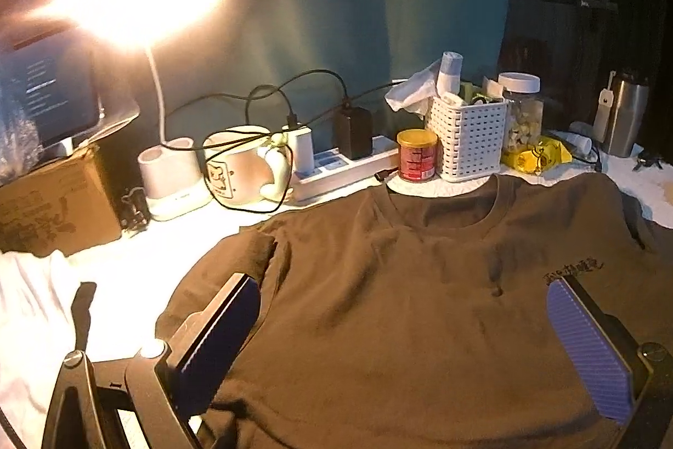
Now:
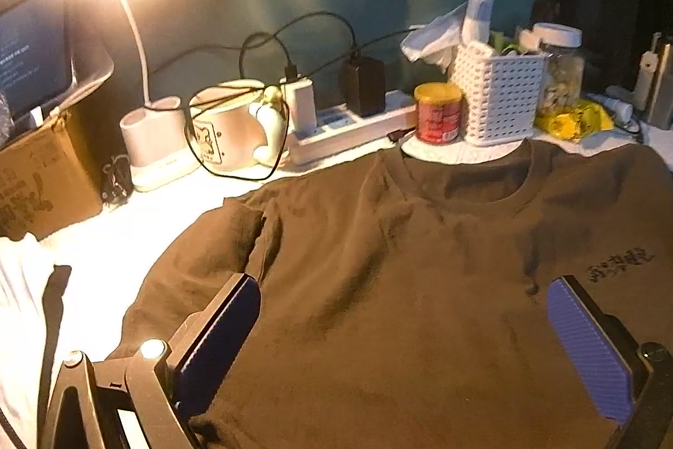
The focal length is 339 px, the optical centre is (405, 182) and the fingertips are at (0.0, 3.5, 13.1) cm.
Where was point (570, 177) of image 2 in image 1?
[531, 204]
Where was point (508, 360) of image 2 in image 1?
[480, 345]
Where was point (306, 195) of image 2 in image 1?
[309, 224]
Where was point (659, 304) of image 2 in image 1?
[609, 302]
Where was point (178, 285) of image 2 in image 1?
[207, 294]
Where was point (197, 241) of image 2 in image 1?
[221, 260]
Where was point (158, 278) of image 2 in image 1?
[188, 288]
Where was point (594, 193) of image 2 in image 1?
[551, 215]
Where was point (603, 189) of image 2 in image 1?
[559, 212]
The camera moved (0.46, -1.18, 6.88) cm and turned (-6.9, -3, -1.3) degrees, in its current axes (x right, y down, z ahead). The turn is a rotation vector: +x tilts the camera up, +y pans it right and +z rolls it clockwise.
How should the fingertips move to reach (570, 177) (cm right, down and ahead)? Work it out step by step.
Match in image 1: (531, 204)
Lens distortion: too large to triangulate
Estimated depth ≈ 31.7 cm
Right of the camera ≈ 16.9 cm
Down from the camera ≈ -0.5 cm
From the fingertips = (right, down, depth) - fingertips = (16.9, -0.5, 31.7) - (0.0, 3.5, 13.1) = (16.9, -4.0, 18.6) cm
If I closed now, would that point be between the fingertips? no
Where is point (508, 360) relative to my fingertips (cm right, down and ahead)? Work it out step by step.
Match in image 1: (480, 345)
Lens distortion: too large to triangulate
Estimated depth ≈ 19.0 cm
Right of the camera ≈ 6.7 cm
Down from the camera ≈ 11.5 cm
From the fingertips = (right, down, depth) - fingertips = (6.7, 11.5, 19.0) - (0.0, 3.5, 13.1) = (6.7, 8.0, 5.9) cm
If I closed now, would that point be between the fingertips? no
